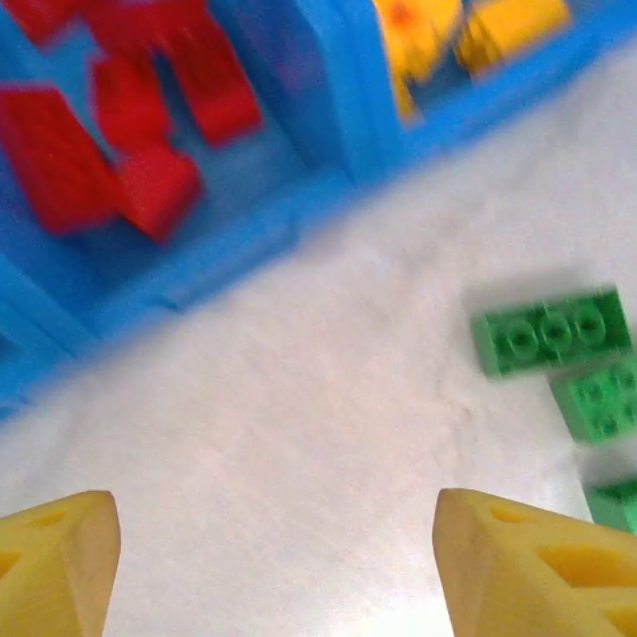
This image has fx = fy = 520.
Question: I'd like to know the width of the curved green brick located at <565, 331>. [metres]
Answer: 0.031

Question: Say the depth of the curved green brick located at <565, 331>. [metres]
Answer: 0.243

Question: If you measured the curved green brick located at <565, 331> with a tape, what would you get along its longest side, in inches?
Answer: 2.6

